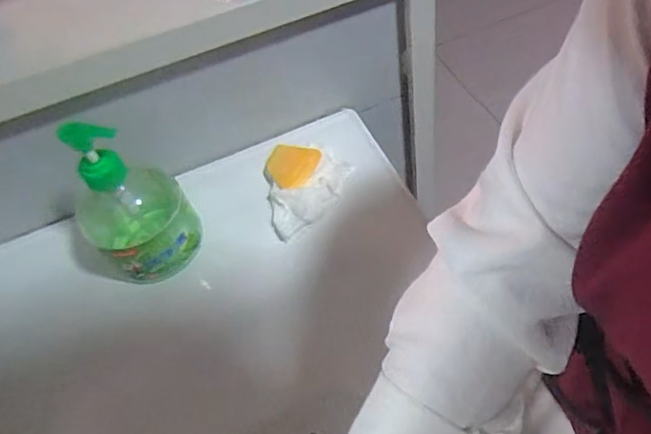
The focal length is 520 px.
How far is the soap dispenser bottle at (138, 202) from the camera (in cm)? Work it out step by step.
Edge pixels: (56, 131), (189, 263)
True size ~ 16.1 cm
Size in the image = sqrt((189 - 56)**2 + (263 - 131)**2) = 187 px
Depth = focal length * true size / size in the image = 520 * 16.1 / 187 = 44.8 cm
